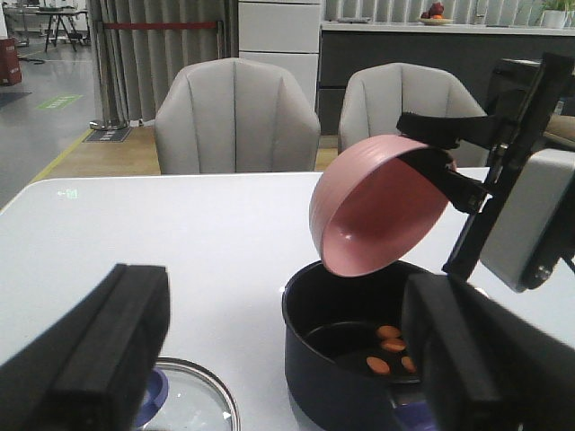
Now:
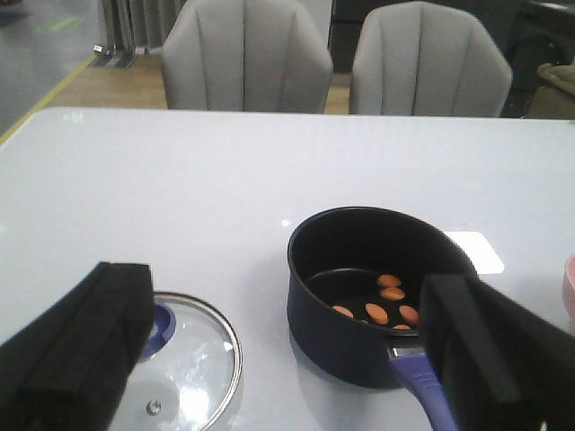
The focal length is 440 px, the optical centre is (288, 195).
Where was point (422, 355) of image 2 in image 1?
[427, 406]
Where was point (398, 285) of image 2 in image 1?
[398, 336]
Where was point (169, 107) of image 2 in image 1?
[162, 173]
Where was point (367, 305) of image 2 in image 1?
[369, 359]
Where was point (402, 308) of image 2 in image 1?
[403, 359]
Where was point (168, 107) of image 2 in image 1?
[161, 173]
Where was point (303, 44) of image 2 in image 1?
[290, 108]
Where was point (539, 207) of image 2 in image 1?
hidden
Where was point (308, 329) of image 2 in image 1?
[308, 388]
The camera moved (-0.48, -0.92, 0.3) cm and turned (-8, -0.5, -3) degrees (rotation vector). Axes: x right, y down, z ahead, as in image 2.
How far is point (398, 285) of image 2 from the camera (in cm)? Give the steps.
In image 1: (398, 336)
Lens distortion: small
Corrected for the turn = (398, 336) rotated by (8, 0.5, 3) degrees = (392, 276)
Disparity in y = 276 − 285 = -9 px, too small to triangulate
Depth by eye ≈ 48.6 cm
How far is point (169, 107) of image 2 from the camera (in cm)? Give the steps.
In image 1: (162, 173)
Lens distortion: small
Corrected for the turn = (162, 173) rotated by (8, 0.5, 3) degrees = (167, 104)
Disparity in y = 104 − 107 = -3 px, too small to triangulate
Depth by eye ≈ 124.3 cm
